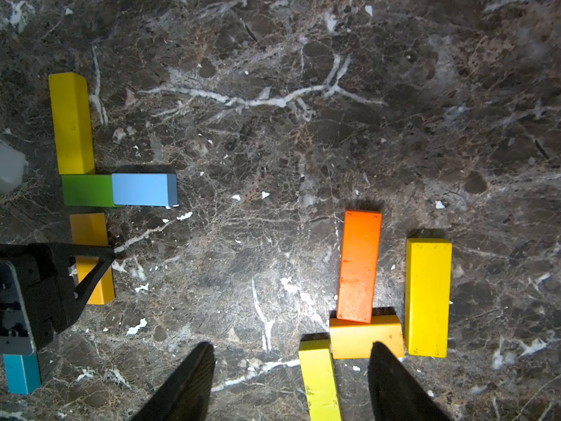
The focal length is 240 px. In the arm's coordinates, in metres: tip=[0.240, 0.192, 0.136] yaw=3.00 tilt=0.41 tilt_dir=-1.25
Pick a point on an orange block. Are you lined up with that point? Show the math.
Orange block: at (359, 267)
Where the gripper would land: (317, 258)
Gap right in the picture ~ 0.036 m
Gap up in the picture ~ -0.001 m
Picture right, in the arm's axes = (cos(yaw), sin(yaw)) = (cos(3.00), sin(3.00)) = (-0.990, 0.141)
Picture up, in the arm's axes = (-sin(yaw), cos(yaw)) = (-0.141, -0.990)
Move = gap right * picture right + gap up * picture up = 0.036 * (-0.990, 0.141) + (-0.001) * (-0.141, -0.990) = (-0.035, 0.006) m
Goal = tip + move = (0.240, 0.192) + (-0.035, 0.006) = (0.205, 0.198) m
Distance to move = sqrt((-0.035)**2 + 0.006**2) = 0.036 m
Lined up (within 0.02 m)? 0.036 >= 0.02, so no
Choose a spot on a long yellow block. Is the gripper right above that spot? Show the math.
Long yellow block: at (320, 382)
Where the gripper would land: (317, 258)
Gap right in the picture ~ 0.007 m
Gap up in the picture ~ -0.104 m
Picture right, in the arm's axes = (cos(yaw), sin(yaw)) = (cos(3.00), sin(3.00)) = (-0.990, 0.141)
Picture up, in the arm's axes = (-sin(yaw), cos(yaw)) = (-0.141, -0.990)
Move = gap right * picture right + gap up * picture up = 0.007 * (-0.990, 0.141) + (-0.104) * (-0.141, -0.990) = (0.008, 0.104) m
Goal = tip + move = (0.240, 0.192) + (0.008, 0.104) = (0.248, 0.296) m
Distance to move = sqrt(0.008**2 + 0.104**2) = 0.104 m
Lined up (within 0.02 m)? 0.104 >= 0.02, so no
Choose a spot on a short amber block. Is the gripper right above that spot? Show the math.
Short amber block: at (363, 336)
Where the gripper would land: (317, 258)
Gap right in the picture ~ 0.043 m
Gap up in the picture ~ -0.058 m
Picture right, in the arm's axes = (cos(yaw), sin(yaw)) = (cos(3.00), sin(3.00)) = (-0.990, 0.141)
Picture up, in the arm's axes = (-sin(yaw), cos(yaw)) = (-0.141, -0.990)
Move = gap right * picture right + gap up * picture up = 0.043 * (-0.990, 0.141) + (-0.058) * (-0.141, -0.990) = (-0.034, 0.063) m
Goal = tip + move = (0.240, 0.192) + (-0.034, 0.063) = (0.206, 0.255) m
Distance to move = sqrt((-0.034)**2 + 0.063**2) = 0.072 m
Lined up (within 0.02 m)? 0.072 >= 0.02, so no
